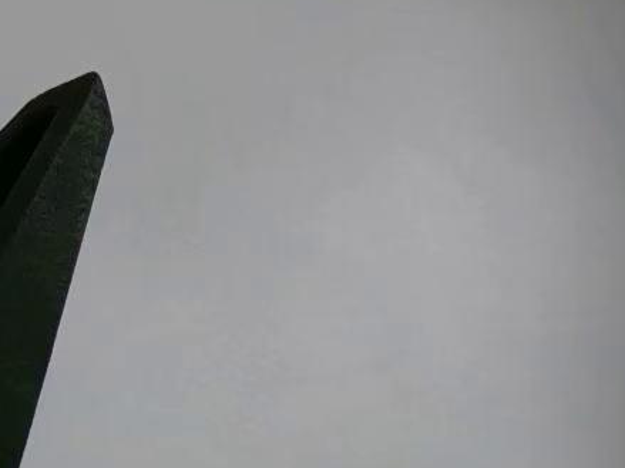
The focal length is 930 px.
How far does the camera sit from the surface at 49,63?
30.9 cm
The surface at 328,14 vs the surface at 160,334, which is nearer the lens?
The surface at 328,14
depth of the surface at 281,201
30.3 cm
